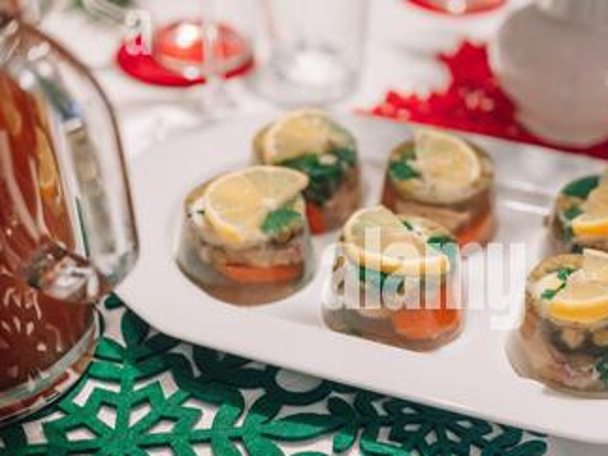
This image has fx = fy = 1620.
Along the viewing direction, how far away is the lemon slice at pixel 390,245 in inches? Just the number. 31.4
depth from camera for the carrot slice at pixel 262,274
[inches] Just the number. 32.4
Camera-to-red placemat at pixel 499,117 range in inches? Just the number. 39.0
